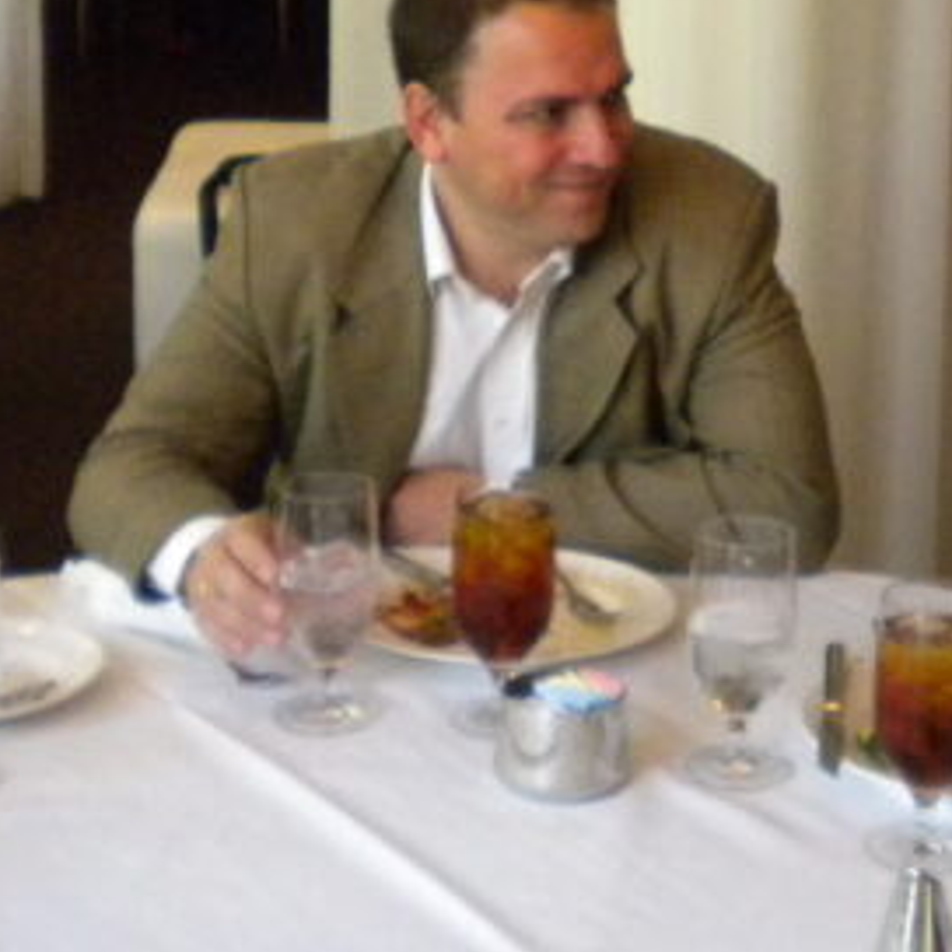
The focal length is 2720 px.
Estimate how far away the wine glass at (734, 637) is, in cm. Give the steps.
Opposite edges: (745, 515), (736, 794)
Physical span ~ 18.5 cm
Apparent span = sqrt((745 - 736)**2 + (794 - 515)**2) = 279 px
Distance from the camera = focal length * physical span / apparent span = 2720 * 18.5 / 279 = 180.4 cm
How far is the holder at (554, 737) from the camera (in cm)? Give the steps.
Opposite edges: (494, 739), (630, 739)
Physical span ~ 9.0 cm
Apparent span = 630 - 494 = 136 px
Distance from the camera = focal length * physical span / apparent span = 2720 * 9.0 / 136 = 180.0 cm
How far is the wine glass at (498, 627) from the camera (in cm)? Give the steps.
Opposite edges: (488, 488), (488, 735)
Physical span ~ 17.3 cm
Apparent span = 735 - 488 = 247 px
Distance from the camera = focal length * physical span / apparent span = 2720 * 17.3 / 247 = 190.5 cm
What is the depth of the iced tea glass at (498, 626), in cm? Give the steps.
Opposite edges: (488, 489), (488, 734)
Physical span ~ 17.2 cm
Apparent span = 734 - 489 = 245 px
Distance from the camera = focal length * physical span / apparent span = 2720 * 17.2 / 245 = 191.0 cm
